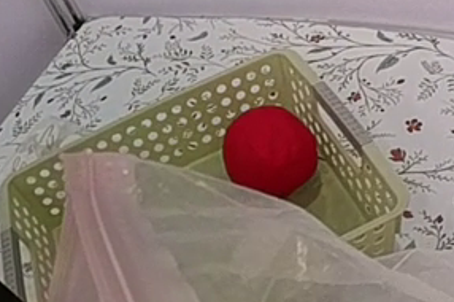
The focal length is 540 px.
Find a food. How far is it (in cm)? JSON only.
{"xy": [270, 151], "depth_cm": 41.5}
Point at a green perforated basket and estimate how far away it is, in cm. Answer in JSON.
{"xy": [356, 194], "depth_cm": 42.1}
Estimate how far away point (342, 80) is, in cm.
52.8
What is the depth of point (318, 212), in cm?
44.7
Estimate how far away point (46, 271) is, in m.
0.471
